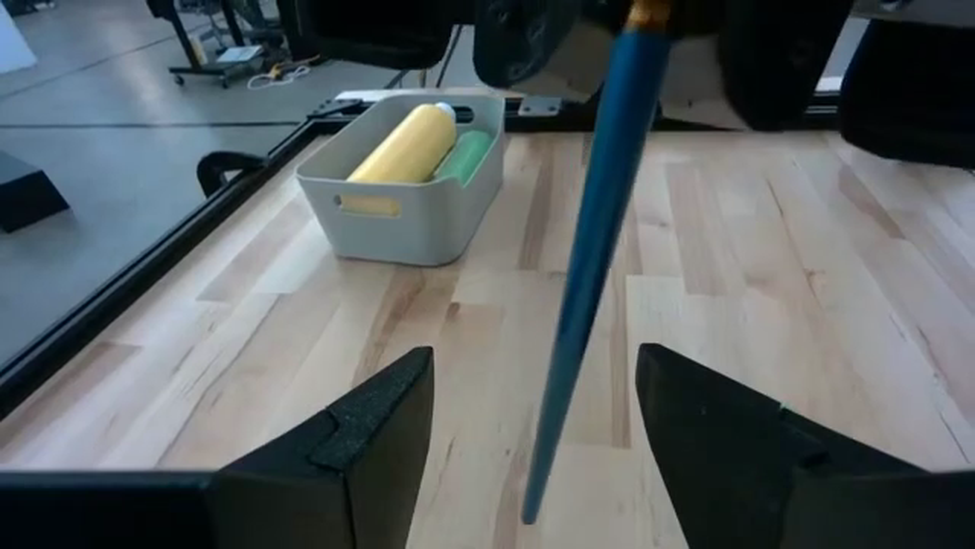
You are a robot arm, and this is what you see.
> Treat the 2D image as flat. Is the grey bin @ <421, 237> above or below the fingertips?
In the 2D image, the grey bin @ <421, 237> is above the fingertips.
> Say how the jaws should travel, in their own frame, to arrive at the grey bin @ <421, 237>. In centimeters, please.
The gripper should go 7 centimeters left, 5 centimeters down and 28 centimeters forward.
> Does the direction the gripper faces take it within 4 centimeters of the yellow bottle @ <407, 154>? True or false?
False.
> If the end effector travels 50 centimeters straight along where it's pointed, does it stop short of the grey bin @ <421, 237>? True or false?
False.
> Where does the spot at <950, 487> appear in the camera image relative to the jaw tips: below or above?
In the camera image, the spot at <950, 487> is below the jaw tips.
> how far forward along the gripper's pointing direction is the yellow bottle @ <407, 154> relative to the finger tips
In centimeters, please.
About 34 centimeters.
